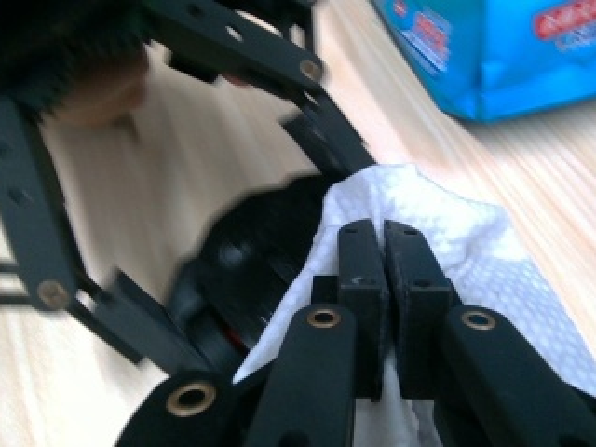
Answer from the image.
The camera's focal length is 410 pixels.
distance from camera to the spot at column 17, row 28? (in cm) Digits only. 9.2
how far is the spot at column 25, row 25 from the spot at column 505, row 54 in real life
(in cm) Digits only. 15.1
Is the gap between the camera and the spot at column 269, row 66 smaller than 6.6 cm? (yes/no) No
